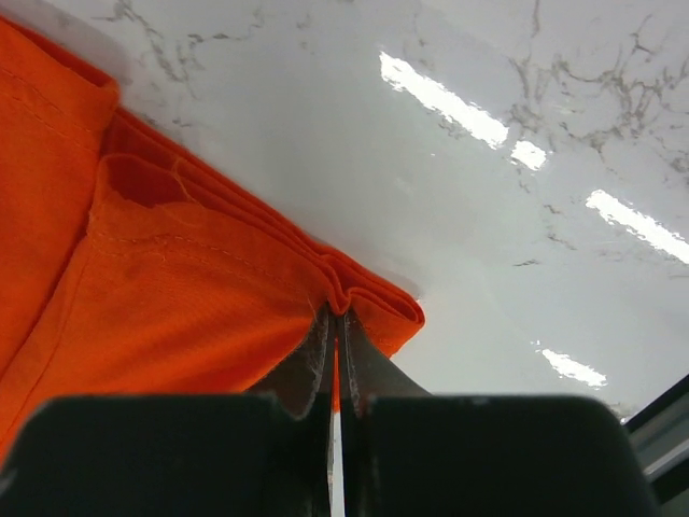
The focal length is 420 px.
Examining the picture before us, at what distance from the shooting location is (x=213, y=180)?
0.132 meters

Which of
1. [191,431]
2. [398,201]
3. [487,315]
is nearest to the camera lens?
[191,431]

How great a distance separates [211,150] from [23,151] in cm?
5.6

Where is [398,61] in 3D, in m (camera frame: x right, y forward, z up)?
(0.016, 0.117, 0.055)

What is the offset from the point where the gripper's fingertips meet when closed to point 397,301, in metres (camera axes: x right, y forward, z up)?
(0.022, 0.005, 0.006)

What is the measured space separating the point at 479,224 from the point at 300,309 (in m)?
0.069

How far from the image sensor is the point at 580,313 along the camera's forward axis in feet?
0.540

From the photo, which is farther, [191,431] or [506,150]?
[506,150]

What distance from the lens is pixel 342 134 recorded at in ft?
0.416

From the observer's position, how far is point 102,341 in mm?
150

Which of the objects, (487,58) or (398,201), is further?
(398,201)

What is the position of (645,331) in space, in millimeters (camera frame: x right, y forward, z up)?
(124, 171, -29)

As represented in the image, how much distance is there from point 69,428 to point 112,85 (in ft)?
0.369

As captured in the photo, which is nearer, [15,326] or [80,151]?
[80,151]

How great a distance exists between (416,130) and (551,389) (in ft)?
0.436

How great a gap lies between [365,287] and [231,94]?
76mm

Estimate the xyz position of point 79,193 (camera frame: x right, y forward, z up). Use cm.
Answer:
(-8.3, 13.1, 2.1)

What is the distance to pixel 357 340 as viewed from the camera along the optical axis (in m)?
0.111

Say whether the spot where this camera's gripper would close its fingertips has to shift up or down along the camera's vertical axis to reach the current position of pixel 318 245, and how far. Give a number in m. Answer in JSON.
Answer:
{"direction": "up", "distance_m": 0.026}

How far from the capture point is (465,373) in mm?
178

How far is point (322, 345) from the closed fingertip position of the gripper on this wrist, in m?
0.042

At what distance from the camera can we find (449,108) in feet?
0.407

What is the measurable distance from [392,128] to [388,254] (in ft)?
0.142

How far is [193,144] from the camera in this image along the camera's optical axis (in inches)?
4.97

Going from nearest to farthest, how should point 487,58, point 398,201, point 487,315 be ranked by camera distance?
point 487,58 → point 398,201 → point 487,315

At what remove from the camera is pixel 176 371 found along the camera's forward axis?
0.156m

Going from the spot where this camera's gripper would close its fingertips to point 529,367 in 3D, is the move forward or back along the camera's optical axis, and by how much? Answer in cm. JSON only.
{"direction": "forward", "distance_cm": 2.9}
